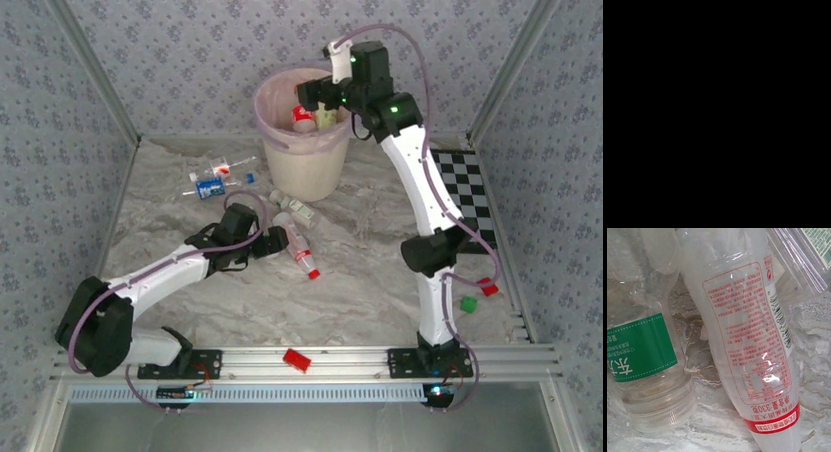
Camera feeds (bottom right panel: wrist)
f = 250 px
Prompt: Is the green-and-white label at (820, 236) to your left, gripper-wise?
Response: no

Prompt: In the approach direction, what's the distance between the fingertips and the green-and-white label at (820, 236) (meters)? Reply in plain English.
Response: To be level with the green-and-white label at (820, 236), the gripper must still advance 0.116 meters.

